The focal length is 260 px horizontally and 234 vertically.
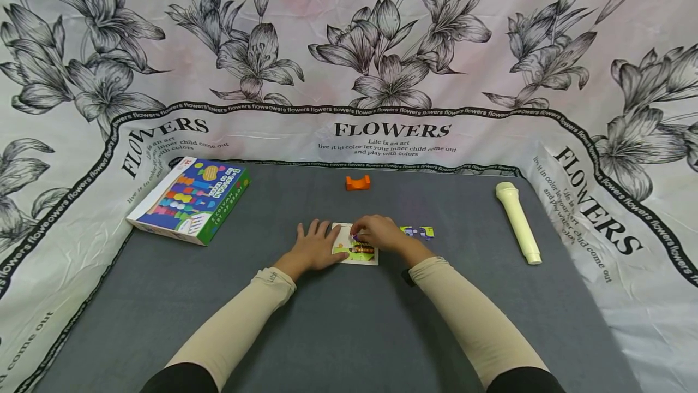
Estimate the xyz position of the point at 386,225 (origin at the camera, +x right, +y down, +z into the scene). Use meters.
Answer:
(0.085, 0.062, 0.528)

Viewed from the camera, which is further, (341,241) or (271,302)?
(341,241)

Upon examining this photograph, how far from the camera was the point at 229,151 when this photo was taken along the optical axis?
741mm

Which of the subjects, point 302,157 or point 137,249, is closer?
point 137,249

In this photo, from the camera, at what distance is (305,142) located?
723mm

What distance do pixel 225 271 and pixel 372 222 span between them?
0.334 m

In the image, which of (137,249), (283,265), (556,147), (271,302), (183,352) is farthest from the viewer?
(556,147)

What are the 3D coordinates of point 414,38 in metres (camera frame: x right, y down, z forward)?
(0.134, -0.332, 0.499)

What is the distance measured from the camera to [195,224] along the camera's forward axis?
1.857ft

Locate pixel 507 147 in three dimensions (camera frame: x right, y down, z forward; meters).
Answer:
(0.470, -0.157, 0.759)

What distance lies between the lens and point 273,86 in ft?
1.935

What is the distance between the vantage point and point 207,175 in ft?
2.146

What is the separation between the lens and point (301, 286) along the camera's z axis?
0.541 metres

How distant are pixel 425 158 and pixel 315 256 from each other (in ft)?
1.524

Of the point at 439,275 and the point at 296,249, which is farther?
the point at 296,249

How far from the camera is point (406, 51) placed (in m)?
0.521

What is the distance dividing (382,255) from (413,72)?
0.445m

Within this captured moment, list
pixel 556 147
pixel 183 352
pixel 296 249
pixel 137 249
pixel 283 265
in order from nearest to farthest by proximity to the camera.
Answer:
pixel 183 352
pixel 283 265
pixel 296 249
pixel 137 249
pixel 556 147

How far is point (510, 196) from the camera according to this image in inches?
26.06

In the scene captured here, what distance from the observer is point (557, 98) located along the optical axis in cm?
62.3

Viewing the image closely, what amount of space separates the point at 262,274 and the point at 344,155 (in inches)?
17.41

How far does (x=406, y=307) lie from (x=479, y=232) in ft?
0.882

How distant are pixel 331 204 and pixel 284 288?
0.310 m
